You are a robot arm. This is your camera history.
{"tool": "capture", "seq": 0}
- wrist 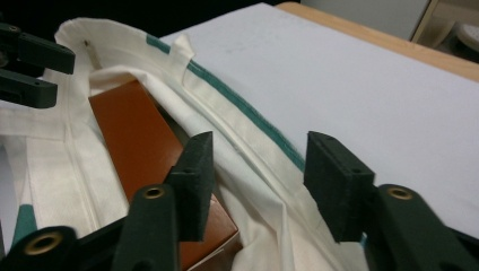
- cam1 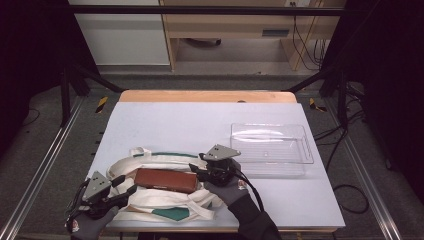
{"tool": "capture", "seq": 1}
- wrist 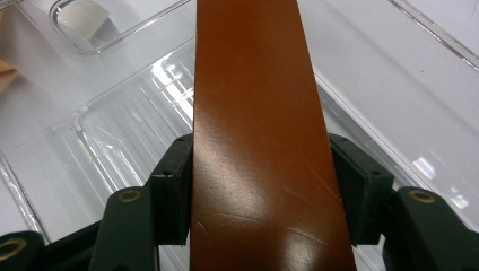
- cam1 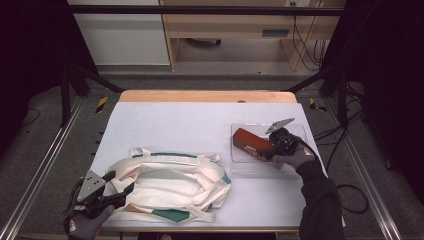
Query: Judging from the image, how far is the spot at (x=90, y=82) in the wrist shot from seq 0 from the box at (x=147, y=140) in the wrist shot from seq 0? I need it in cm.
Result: 13.4
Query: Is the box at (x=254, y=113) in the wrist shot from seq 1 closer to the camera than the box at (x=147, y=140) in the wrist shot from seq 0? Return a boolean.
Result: True
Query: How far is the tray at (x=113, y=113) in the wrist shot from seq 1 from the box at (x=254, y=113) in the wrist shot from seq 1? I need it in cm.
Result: 11.9
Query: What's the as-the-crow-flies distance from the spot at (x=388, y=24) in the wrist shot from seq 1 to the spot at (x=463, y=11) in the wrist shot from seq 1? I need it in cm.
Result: 6.5
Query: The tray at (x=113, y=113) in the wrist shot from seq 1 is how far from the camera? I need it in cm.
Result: 16.4
